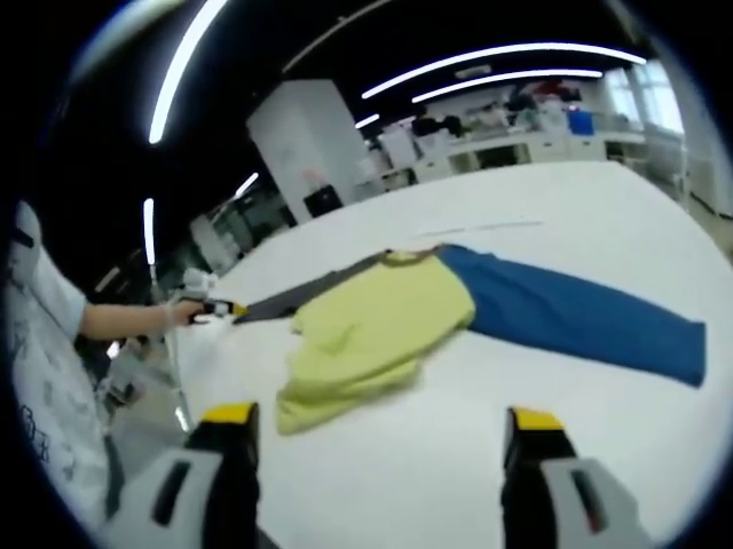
- how far away is the long blue sleeve @ (573, 320) from the camera in this shot
Answer in a sentence.
- The long blue sleeve @ (573, 320) sits about 19.1 cm away.
- Of the spot at (406, 141) and the spot at (355, 165), which lies nearer to the camera? Answer in a sentence.
- The spot at (406, 141) sits closer.
- Looking at this photo, what's the depth of the spot at (515, 152)? Tell me briefly.
- Maybe 235.9 cm.
- which is deeper the spot at (273, 341) or the spot at (414, 414)
Answer in a sentence.
- The spot at (273, 341), it's more distant.
- Pick the farther one: the spot at (489, 217) or the spot at (580, 284). Answer in a sentence.
- The spot at (489, 217) sits farther back.
